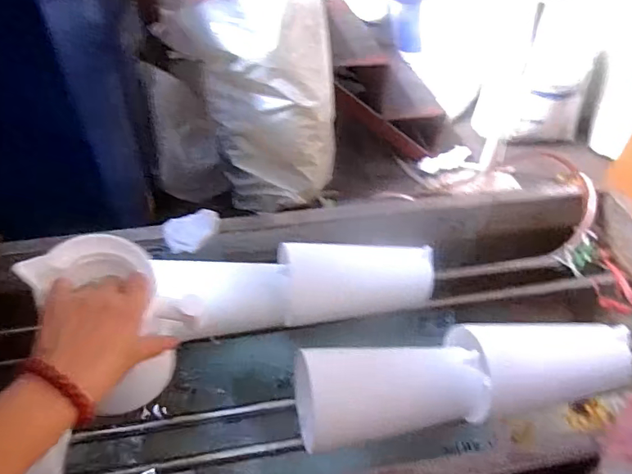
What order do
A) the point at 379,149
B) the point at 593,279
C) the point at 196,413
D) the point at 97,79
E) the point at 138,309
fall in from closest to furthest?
the point at 138,309 → the point at 196,413 → the point at 593,279 → the point at 97,79 → the point at 379,149

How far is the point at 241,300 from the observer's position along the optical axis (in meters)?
0.702

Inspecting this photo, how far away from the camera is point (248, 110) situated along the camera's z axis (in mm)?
1203

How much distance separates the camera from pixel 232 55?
117.2 centimetres

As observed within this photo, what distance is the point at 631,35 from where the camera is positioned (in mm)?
1707

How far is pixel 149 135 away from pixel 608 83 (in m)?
1.650

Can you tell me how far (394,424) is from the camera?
0.673m

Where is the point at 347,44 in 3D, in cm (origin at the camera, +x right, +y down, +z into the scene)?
(10.6, -64.0, 165.1)

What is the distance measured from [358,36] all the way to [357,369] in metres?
1.310

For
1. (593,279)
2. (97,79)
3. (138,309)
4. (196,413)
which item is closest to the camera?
(138,309)

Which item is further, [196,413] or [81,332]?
[196,413]

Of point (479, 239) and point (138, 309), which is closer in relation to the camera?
point (138, 309)

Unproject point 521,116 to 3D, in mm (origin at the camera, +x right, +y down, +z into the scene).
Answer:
(786, -456, 1869)

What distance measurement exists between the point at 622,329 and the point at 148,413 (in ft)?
2.234

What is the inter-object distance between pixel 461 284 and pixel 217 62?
2.594ft

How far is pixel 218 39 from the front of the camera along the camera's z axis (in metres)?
1.178

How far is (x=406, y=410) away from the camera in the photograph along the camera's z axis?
669 millimetres

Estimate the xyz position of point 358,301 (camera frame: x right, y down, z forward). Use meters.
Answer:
(0.069, 0.106, 0.772)

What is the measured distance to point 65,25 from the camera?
95.7 cm

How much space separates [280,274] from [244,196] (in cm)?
61.3

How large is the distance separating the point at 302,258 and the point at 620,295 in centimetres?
59.2

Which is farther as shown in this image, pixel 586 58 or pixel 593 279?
pixel 586 58

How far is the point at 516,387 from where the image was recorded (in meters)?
0.765
